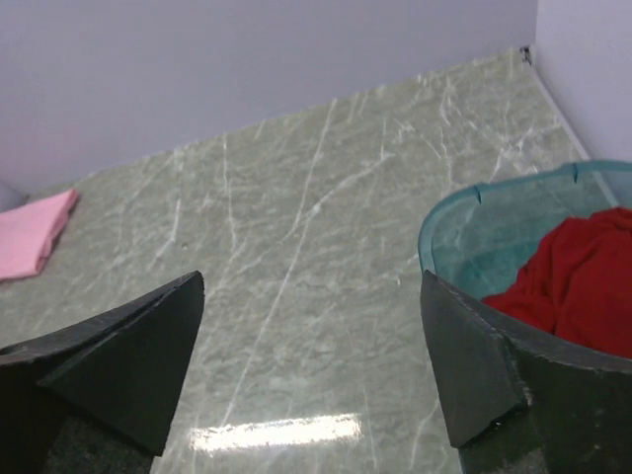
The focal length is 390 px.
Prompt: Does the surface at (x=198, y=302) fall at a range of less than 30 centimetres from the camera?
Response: Yes

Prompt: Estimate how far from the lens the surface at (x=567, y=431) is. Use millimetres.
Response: About 60 millimetres from the camera.

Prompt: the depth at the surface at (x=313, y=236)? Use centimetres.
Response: Close to 57.1 centimetres.

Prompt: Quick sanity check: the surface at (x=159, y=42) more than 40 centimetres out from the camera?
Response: Yes

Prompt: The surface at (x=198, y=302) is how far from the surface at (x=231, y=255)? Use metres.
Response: About 0.465 metres, straight-line.

